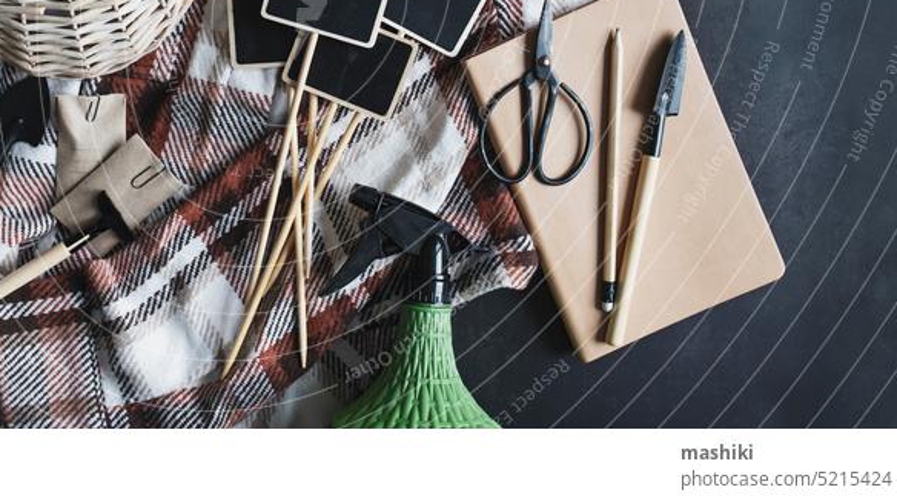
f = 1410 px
**Am I right that the small kraft paper pouch at column 119, row 195 is wider than 0.84 in?**
Yes

**From this vantage point, how far off is the kraft paper notebook? A rough figure will do.**
Around 36 in.

**What's the actual width across the kraft paper notebook? A rough figure will do.**
Approximately 6 in.

**Need the kraft paper notebook's length. A rough figure will do.**
I'd guess 8 in.

**The small kraft paper pouch at column 119, row 195 — depth? A rough figure will do.**
Estimated at 36 in.

**How long is the small kraft paper pouch at column 119, row 195, as best you can tell? A rough figure will do.**
close to 3 in

**What's the range from the camera to the scissors? A rough figure will do.**
36 in, roughly.

